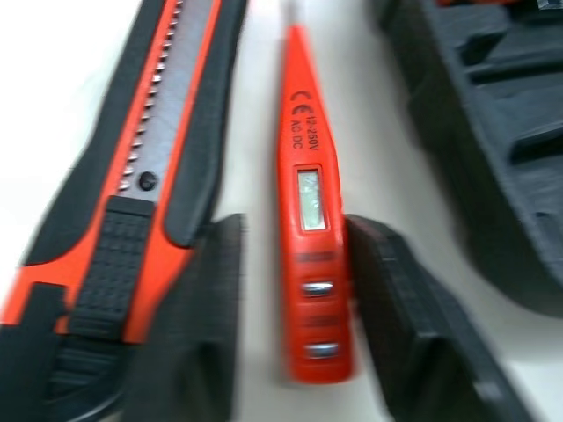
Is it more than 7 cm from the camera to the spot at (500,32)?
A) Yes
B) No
A
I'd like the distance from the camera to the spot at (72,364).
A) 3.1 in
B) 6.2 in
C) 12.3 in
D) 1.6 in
A
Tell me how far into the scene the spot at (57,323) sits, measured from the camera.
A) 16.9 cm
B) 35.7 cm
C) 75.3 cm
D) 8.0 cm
D
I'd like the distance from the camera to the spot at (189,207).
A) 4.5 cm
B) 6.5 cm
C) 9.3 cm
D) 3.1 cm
C
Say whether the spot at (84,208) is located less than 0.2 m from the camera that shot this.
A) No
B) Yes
B
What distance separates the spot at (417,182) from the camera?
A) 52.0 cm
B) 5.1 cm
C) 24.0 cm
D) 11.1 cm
D
